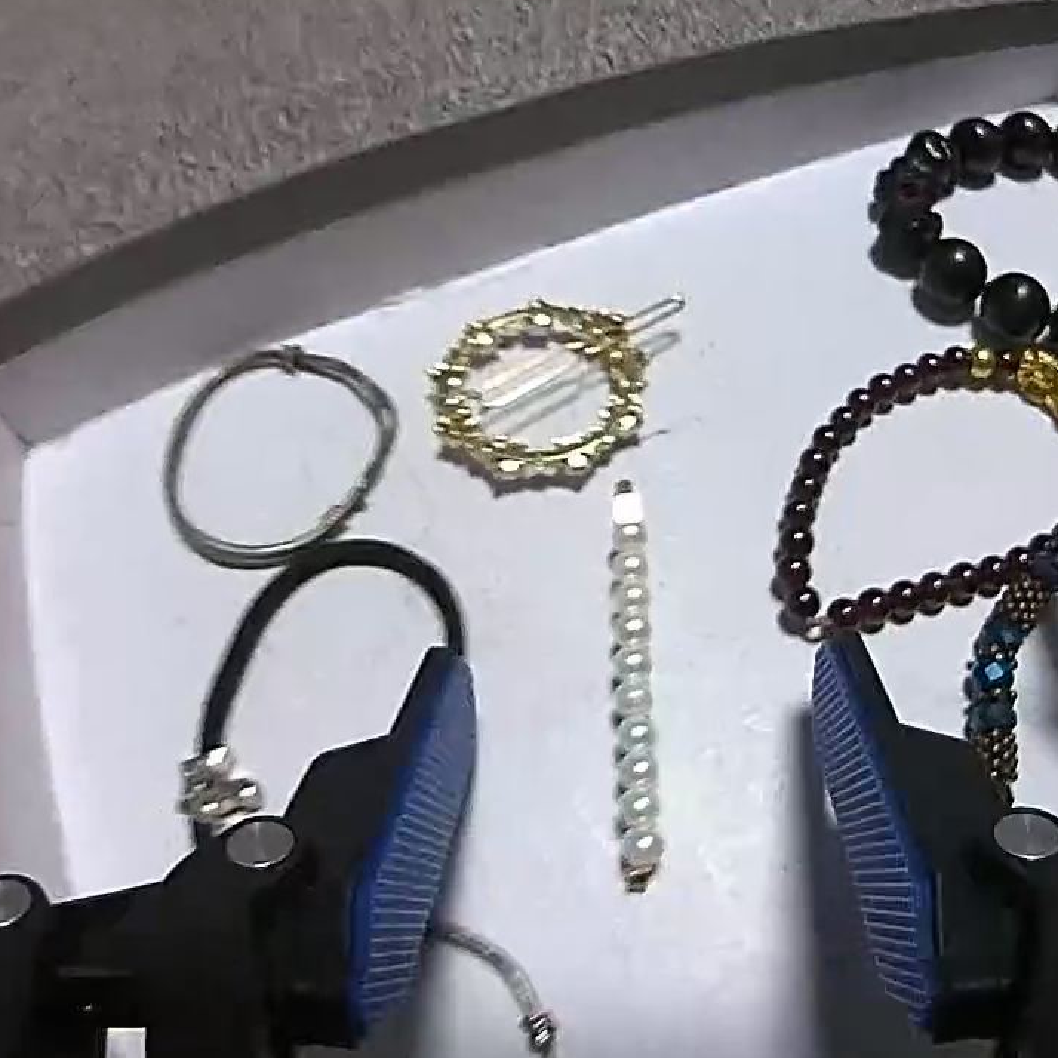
Measured from the camera, the round gold hair clip is 7in away.
